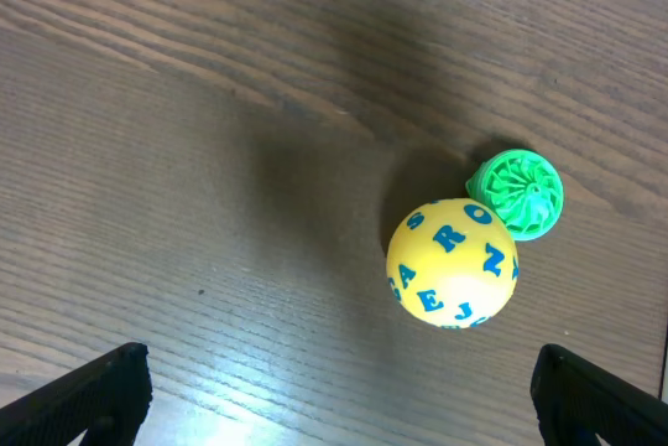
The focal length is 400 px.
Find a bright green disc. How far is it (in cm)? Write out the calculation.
Pixel: (515, 183)
Edge pixels: (490, 160), (555, 223)
Span in the image = sqrt((555 - 490)^2 + (223 - 160)^2) = 91 px
Actual span: about 5.0 cm
Depth = focal length * actual span / span in the image = 400 * 5.0 / 91 = 22.0 cm
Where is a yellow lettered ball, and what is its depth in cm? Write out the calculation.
Pixel: (452, 249)
Edge pixels: (406, 218), (499, 310)
Span in the image = sqrt((499 - 406)^2 + (310 - 218)^2) = 131 px
Actual span: about 6.1 cm
Depth = focal length * actual span / span in the image = 400 * 6.1 / 131 = 18.6 cm
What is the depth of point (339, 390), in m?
0.23
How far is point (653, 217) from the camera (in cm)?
25.7
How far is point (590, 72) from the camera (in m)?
0.26
